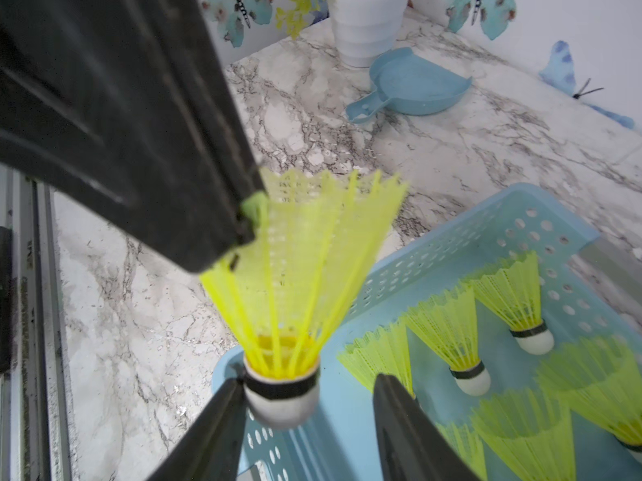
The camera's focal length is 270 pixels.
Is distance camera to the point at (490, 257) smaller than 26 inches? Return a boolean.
True
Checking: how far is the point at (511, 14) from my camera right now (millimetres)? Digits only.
420
